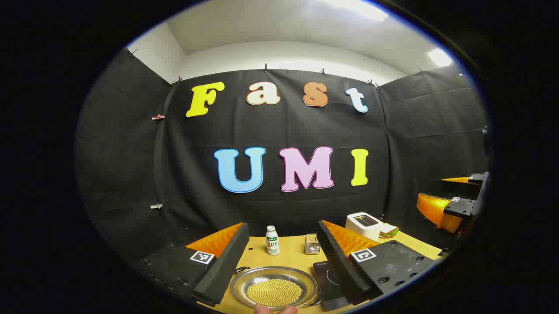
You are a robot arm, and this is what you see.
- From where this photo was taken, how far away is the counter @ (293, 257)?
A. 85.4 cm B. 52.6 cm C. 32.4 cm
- B
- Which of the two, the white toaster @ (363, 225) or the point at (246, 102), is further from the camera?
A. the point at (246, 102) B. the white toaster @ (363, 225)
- A
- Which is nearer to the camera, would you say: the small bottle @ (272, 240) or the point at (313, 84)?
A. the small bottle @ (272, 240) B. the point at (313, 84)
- A
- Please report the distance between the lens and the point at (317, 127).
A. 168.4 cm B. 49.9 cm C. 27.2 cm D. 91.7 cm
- D
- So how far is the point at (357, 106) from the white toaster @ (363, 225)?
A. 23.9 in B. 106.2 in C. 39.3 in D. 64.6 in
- C
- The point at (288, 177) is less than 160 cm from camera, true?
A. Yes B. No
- A
